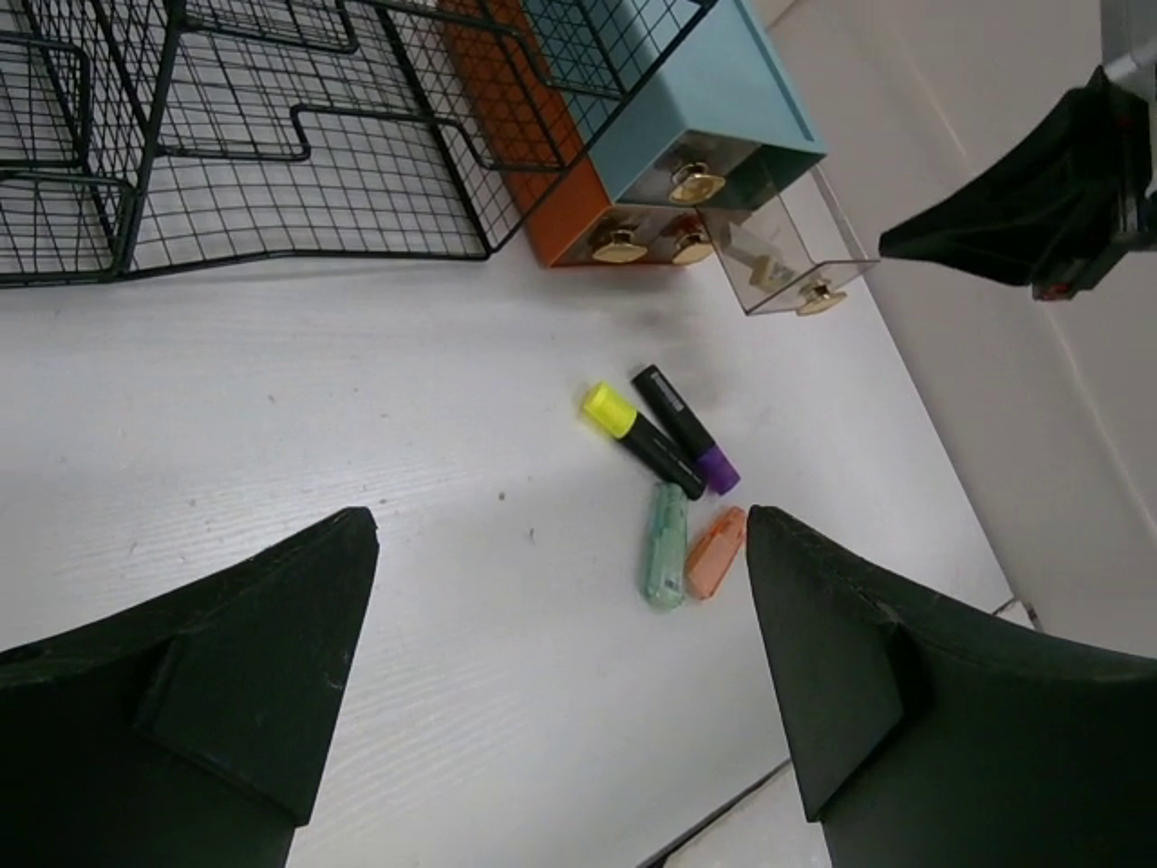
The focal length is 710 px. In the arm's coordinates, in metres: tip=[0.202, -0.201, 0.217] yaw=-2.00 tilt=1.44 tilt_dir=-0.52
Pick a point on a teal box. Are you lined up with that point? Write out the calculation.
Teal box: pixel (720, 109)
Spot straight below the gripper: (285, 687)
Gap right in the image ≈ 0.145 m
Gap up in the image ≈ 0.326 m
Image right, in the arm's axes = (cos(yaw), sin(yaw)) = (cos(-2.00), sin(-2.00)) = (-0.416, -0.909)
Image up, in the arm's axes = (-sin(yaw), cos(yaw)) = (0.909, -0.416)
Move = gap right × image right + gap up × image up = 0.145 × (-0.416, -0.909) + 0.326 × (0.909, -0.416) = (0.236, -0.267) m
New position = tip + move = (0.202, -0.201) + (0.236, -0.267) = (0.438, -0.468) m
Distance to move = √(0.236² + (-0.267)²) = 0.356 m
Lined up (within 0.02 m)? 0.356 ≥ 0.02, so no
